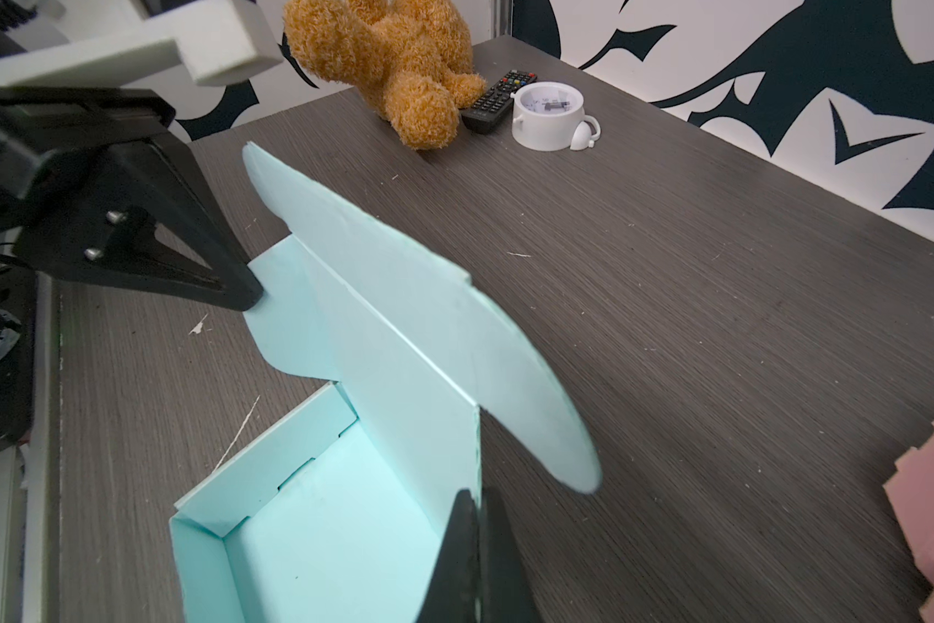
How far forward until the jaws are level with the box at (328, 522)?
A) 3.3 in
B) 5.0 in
A
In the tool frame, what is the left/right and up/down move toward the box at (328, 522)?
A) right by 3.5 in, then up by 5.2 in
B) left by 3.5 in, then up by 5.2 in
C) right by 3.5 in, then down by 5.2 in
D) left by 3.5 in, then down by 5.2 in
D
